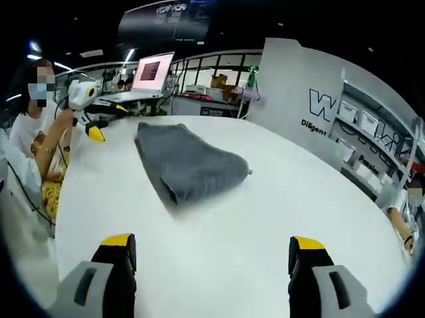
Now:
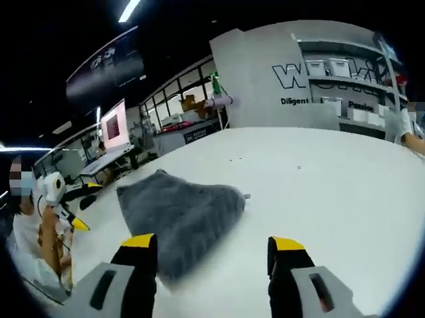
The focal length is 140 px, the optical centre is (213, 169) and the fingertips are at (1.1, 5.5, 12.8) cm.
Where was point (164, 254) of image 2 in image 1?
[180, 181]
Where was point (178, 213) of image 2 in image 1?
[194, 160]
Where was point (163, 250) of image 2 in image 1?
[179, 178]
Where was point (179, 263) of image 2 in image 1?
[192, 190]
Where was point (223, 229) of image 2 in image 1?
[229, 184]
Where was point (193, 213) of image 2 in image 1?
[209, 164]
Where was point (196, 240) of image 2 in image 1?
[209, 181]
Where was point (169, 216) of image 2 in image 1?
[186, 159]
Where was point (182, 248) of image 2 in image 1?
[198, 182]
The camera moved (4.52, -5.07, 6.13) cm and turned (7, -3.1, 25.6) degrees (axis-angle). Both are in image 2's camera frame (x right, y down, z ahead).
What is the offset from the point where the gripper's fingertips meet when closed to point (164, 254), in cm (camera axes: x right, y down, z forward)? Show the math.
Same point in image 1: (180, 181)
Lens distortion: too large to triangulate
Depth ≈ 15.9 cm
Right of the camera ≈ -6.8 cm
Down from the camera ≈ 11.8 cm
Offset = (right, down, depth) - fingertips = (-6.8, 11.8, 15.9) - (1.1, 5.5, 12.8) = (-7.9, 6.3, 3.1) cm
Would the fingertips close on that exact spot? no
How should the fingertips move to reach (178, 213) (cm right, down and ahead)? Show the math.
Same point in image 1: (194, 160)
Lens distortion: too large to triangulate
Depth ≈ 24.5 cm
Right of the camera ≈ -6.5 cm
Down from the camera ≈ 8.3 cm
Offset = (right, down, depth) - fingertips = (-6.5, 8.3, 24.5) - (1.1, 5.5, 12.8) = (-7.6, 2.8, 11.7) cm
Would the fingertips close on that exact spot? no
